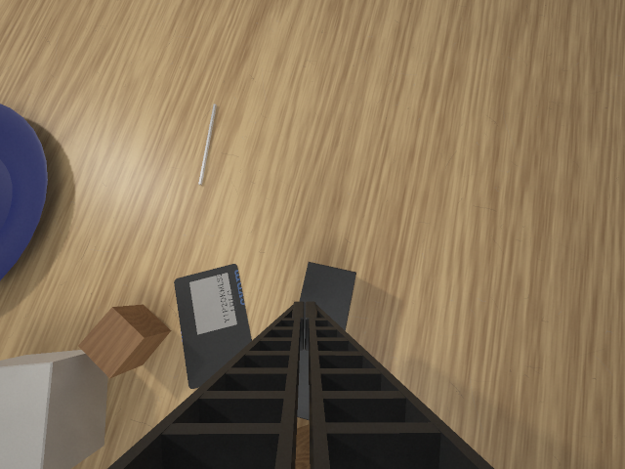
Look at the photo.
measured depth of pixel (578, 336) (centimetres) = 20
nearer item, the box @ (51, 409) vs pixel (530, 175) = box @ (51, 409)
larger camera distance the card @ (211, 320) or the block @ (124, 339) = card
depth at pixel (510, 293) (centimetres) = 21
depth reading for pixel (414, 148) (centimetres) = 24
